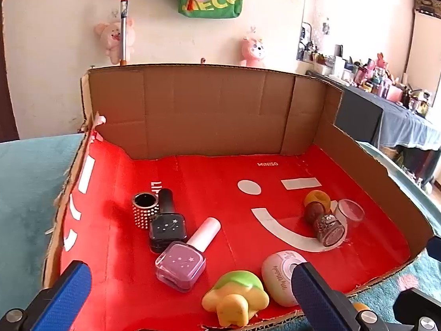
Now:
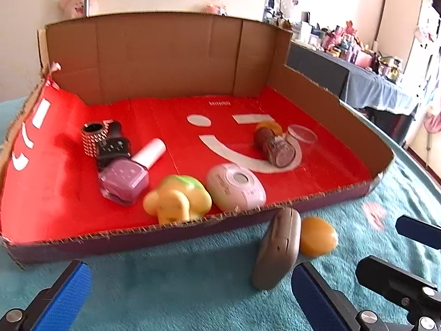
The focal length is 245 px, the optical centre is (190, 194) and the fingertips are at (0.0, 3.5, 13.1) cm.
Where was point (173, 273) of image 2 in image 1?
out of view
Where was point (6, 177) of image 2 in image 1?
[61, 264]
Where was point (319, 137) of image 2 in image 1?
[365, 210]
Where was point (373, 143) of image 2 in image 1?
[415, 219]
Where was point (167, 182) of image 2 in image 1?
[227, 284]
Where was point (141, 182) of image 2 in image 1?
[199, 271]
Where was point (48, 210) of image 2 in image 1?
[103, 296]
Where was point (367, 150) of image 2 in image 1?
[409, 225]
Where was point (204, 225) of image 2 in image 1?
[263, 328]
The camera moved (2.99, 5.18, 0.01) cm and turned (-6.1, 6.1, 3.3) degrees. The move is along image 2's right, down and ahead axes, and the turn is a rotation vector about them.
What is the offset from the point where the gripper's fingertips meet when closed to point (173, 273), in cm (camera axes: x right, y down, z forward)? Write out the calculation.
Same point in image 1: out of view, so can't triangulate
Depth by eye: about 16.4 cm
Right of the camera: about -1.2 cm
Down from the camera: about 5.5 cm
Offset = (right, down, depth) - fingertips = (-1.2, 5.5, 16.4) - (0.0, 3.5, 13.1) = (-1.2, 2.0, 3.3) cm
Is that point where the fingertips would close? no
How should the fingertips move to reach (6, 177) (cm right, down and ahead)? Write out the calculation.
Same point in image 1: (61, 264)
Lens distortion: too large to triangulate
Depth by eye: about 13.3 cm
Right of the camera: about -12.5 cm
Down from the camera: about -1.1 cm
Offset = (right, down, depth) - fingertips = (-12.5, -1.1, 13.3) - (0.0, 3.5, 13.1) = (-12.5, -4.6, 0.2) cm
Is that point where the fingertips would close? no
